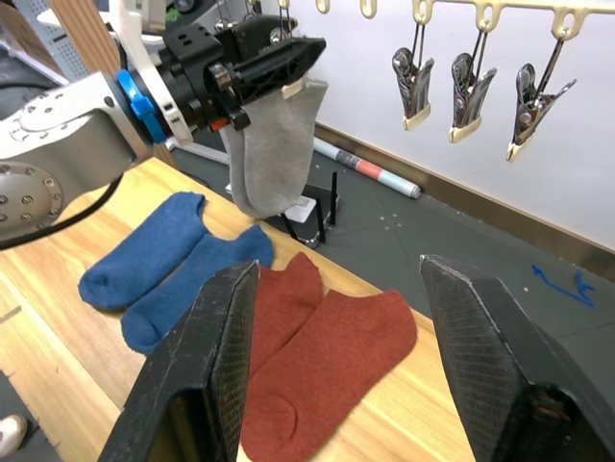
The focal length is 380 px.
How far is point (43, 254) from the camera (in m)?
0.461
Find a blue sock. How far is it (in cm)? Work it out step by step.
Position in the image: (150, 318)
Endpoints: (123, 333), (262, 232)
Size in pixels = sqrt((262 - 123)**2 + (333 - 232)**2) = 172 px
Actual size ~ 17.7 cm
Distance from the camera = focal length * actual size / size in pixels = 380 * 17.7 / 172 = 39.1 cm
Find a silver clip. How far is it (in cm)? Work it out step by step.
Position in the image: (413, 77)
Endpoints: (397, 80), (430, 73)
Size in pixels = sqrt((430 - 397)**2 + (80 - 73)**2) = 34 px
Actual size ~ 2.3 cm
Distance from the camera = focal length * actual size / size in pixels = 380 * 2.3 / 34 = 25.7 cm
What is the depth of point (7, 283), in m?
0.437
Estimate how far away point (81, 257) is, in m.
0.452
